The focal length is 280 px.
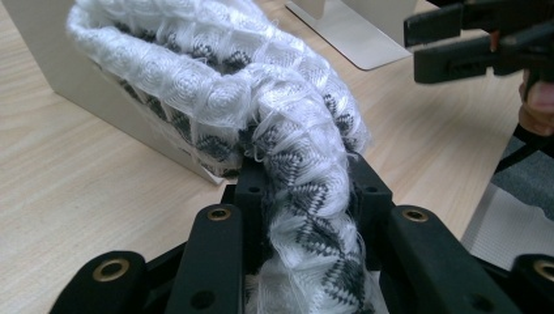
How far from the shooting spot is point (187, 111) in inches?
3.15

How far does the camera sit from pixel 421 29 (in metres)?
0.221

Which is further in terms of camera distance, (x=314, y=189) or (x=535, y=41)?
(x=535, y=41)

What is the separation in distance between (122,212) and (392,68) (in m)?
0.276

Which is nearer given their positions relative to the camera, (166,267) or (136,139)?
(166,267)

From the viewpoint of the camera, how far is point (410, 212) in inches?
2.92

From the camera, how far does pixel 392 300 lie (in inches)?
2.74

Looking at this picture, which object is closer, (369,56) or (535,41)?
(535,41)

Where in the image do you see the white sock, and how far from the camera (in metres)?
[261,111], 0.078 metres

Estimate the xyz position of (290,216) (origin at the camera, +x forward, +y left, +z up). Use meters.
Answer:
(0.072, -0.003, -0.015)

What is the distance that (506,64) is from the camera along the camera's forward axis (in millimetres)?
164

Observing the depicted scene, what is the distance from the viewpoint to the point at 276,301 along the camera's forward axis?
6.8 cm

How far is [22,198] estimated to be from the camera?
15.1 cm

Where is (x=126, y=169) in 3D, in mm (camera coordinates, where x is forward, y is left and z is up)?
(172, 92, -7)

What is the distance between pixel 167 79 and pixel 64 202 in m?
0.123

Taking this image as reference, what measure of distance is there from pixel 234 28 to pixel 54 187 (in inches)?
5.70

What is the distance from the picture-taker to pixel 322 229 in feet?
0.226

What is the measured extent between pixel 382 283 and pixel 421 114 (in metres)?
0.220
